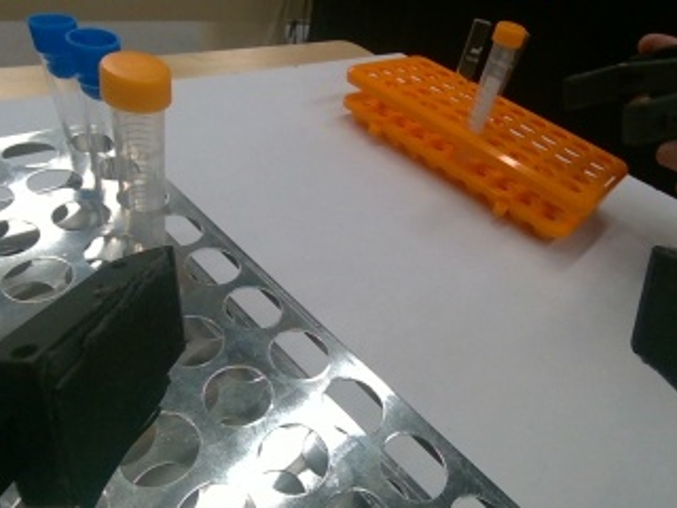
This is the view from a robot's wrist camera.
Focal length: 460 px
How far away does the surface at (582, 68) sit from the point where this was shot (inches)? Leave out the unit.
39.3

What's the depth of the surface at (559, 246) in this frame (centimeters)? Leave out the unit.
35.9

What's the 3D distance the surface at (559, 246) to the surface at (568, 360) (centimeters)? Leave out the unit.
12.0

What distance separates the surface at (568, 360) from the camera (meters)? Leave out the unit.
0.269

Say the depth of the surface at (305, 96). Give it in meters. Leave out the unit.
0.470

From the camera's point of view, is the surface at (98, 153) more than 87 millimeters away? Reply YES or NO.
YES

